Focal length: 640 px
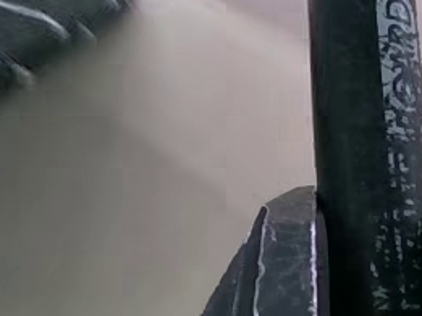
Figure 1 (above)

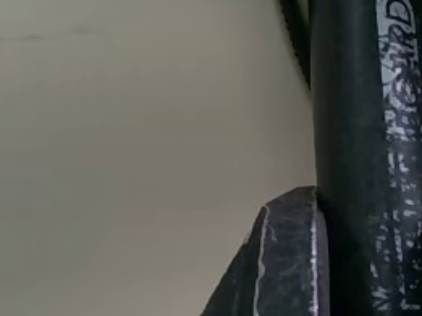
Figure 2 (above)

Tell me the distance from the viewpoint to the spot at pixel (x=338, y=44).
100 millimetres
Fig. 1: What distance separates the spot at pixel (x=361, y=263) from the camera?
79 millimetres
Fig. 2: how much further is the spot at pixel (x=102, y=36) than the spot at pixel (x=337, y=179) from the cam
85 millimetres
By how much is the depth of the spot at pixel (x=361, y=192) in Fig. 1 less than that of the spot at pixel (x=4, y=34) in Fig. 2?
86 millimetres
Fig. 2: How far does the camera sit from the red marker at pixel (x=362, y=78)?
95 millimetres
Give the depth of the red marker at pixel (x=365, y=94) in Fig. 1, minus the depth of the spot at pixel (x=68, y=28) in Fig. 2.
-86 millimetres
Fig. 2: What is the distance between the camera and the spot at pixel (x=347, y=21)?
100 millimetres
